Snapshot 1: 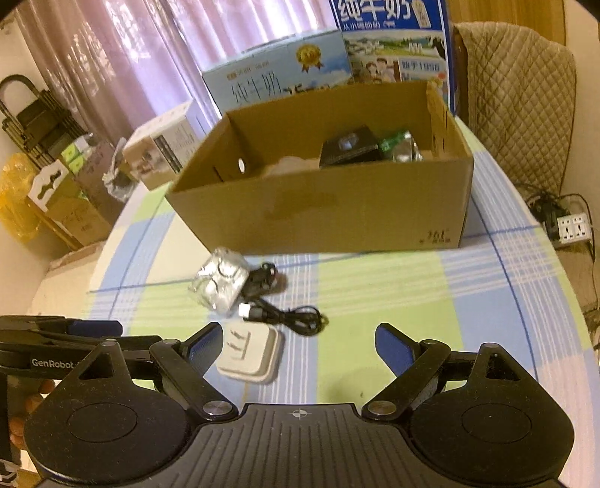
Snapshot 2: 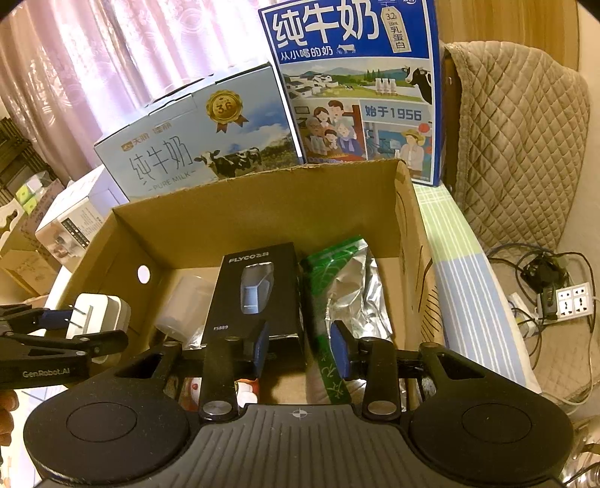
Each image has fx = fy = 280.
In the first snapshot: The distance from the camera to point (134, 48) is 993mm.
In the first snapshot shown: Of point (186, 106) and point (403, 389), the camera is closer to point (403, 389).
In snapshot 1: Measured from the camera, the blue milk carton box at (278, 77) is 446mm away.
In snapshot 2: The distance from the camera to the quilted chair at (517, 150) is 379mm.
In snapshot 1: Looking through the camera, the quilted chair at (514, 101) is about 451mm away.
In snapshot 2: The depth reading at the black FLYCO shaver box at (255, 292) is 241mm.
